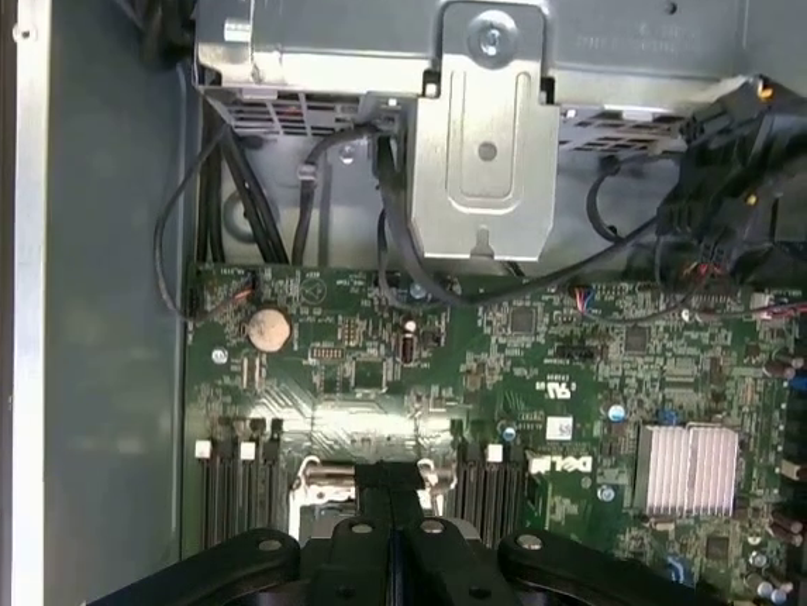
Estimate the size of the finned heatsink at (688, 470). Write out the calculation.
True size ≈ 4.8 cm
Edge pixels: (637, 470), (734, 470)
Apparent size = 734 - 637 = 97 px
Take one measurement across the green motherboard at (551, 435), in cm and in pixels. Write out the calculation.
True size ≈ 30.7 cm
Edge pixels: (184, 405), (781, 454)
Apparent size = √((781 - 184)² + (454 - 405)²) = 599 px
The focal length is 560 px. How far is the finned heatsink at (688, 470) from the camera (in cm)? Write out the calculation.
Distance from the camera = focal length × true size / apparent size = 560 × 4.8 / 97 = 27.7 cm
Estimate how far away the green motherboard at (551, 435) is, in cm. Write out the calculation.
Distance from the camera = focal length × true size / apparent size = 560 × 30.7 / 599 = 28.7 cm
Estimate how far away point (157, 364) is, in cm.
23.6
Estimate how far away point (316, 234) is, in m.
0.286
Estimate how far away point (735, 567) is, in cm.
28.9
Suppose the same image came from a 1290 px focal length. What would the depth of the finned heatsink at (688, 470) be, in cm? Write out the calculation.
Distance from the camera = focal length × true size / apparent size = 1290 × 4.8 / 97 = 63.8 cm
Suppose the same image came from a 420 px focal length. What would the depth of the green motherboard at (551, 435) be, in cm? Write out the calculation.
Distance from the camera = focal length × true size / apparent size = 420 × 30.7 / 599 = 21.5 cm
